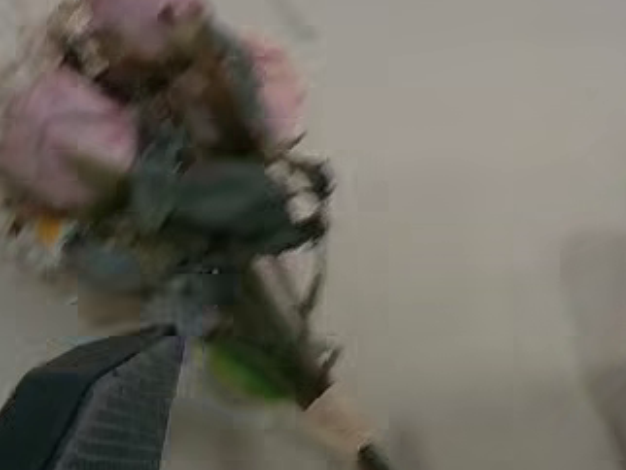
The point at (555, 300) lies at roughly 10 inches from the camera.
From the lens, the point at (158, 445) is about 4 inches away.
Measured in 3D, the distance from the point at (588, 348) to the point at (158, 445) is 7 inches.
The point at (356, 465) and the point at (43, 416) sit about 6 inches from each other.
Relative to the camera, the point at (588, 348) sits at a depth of 10 inches.
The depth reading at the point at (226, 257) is 8 inches.
